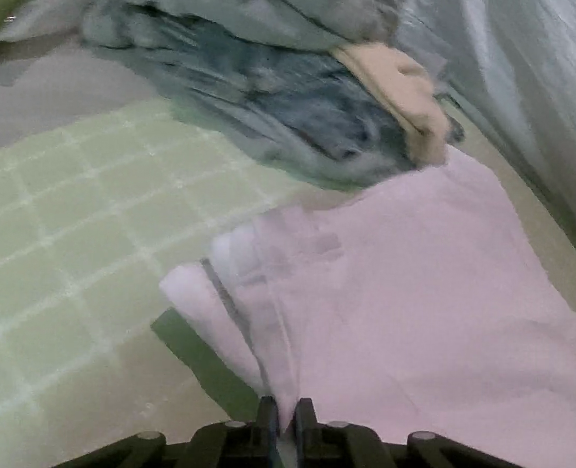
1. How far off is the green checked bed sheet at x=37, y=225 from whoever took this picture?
Maybe 203 millimeters.
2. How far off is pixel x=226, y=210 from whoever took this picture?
Maybe 255 millimeters.
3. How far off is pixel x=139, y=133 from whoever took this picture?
Maybe 278 millimeters.
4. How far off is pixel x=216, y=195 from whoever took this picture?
Maybe 261 millimeters.
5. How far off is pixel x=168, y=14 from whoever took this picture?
Maybe 313 millimeters.
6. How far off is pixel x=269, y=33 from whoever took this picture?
Maybe 270 millimeters.
